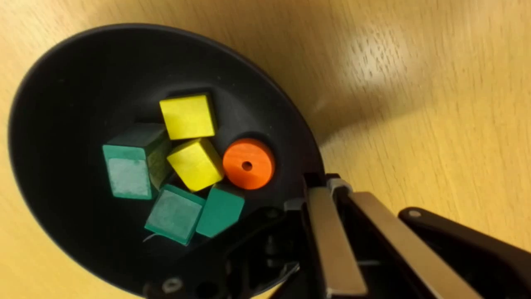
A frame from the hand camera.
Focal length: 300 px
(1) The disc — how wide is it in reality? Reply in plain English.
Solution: For the disc, the width is 37 millimetres.
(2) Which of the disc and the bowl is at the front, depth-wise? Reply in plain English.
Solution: Of the disc and the bowl, the shallower in depth is the bowl.
